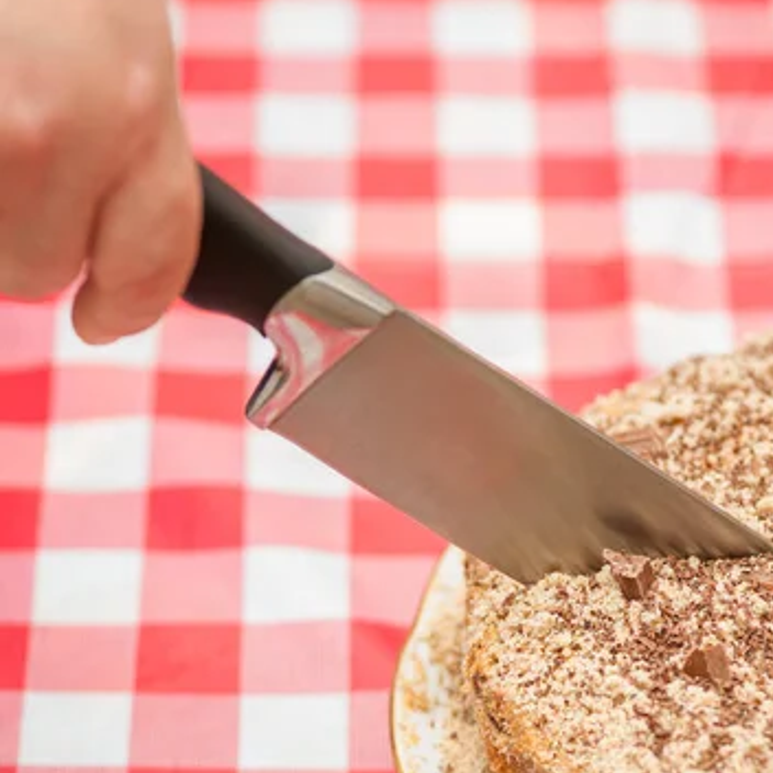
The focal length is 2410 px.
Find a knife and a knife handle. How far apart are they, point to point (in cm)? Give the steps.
Knife: pixel (435, 413), depth ≈ 71.7 cm
Knife handle: pixel (247, 258), depth ≈ 67.2 cm
Gap across the image ≈ 6.7 cm
Depth gap = 71.7 - 67.2 = 4.5 cm
Straight-line distance = √(gap across the image² + depth gap²) = √(6.7² + 4.5²) = 8.1 cm
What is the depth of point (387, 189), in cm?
99.5
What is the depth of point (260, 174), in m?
1.00
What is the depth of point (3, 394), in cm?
92.4
